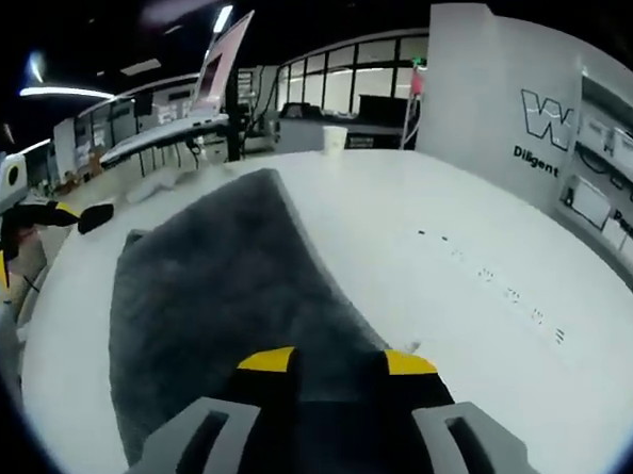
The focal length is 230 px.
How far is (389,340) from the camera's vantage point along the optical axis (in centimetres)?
16.1

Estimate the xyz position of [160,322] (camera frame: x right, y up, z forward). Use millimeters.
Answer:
(-114, -60, 126)

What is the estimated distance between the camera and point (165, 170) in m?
0.407

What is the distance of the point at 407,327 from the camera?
17.1cm

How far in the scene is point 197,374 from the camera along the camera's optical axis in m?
0.102

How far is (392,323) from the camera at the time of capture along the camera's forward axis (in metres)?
0.176

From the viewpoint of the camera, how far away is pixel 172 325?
0.126 meters

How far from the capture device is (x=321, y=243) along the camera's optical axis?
0.276 m

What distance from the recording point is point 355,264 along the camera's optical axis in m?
0.244

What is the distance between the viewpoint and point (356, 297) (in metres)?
0.202

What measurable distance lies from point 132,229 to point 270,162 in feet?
1.382

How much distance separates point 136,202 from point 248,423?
51.2 cm

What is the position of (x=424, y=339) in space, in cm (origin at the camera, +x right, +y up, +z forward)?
(9.1, -8.6, 16.0)

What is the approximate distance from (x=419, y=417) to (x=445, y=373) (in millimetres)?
114

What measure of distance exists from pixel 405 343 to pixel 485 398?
9.0cm

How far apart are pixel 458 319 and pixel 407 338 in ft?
0.210

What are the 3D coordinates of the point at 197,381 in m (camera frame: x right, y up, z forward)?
(-0.071, -0.084, 0.098)

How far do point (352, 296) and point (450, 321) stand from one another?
0.326 ft
